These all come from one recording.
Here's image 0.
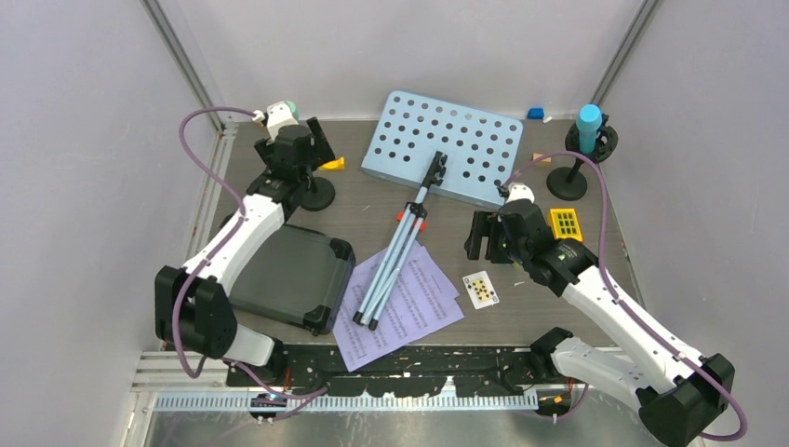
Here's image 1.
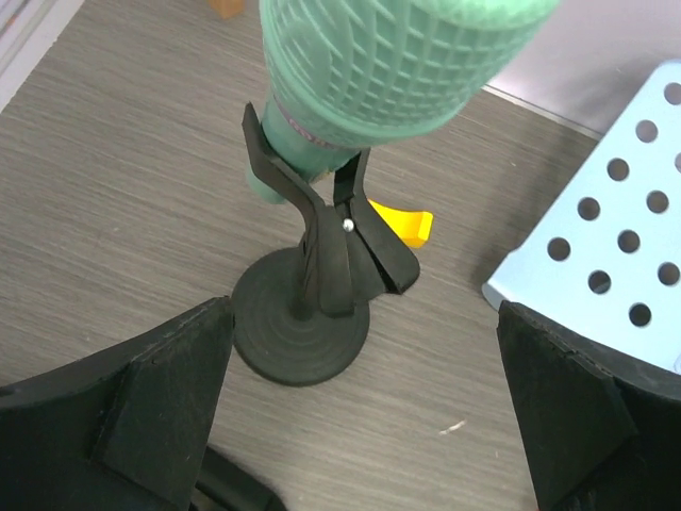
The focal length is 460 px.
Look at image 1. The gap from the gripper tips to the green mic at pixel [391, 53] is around 8.7 centimeters.
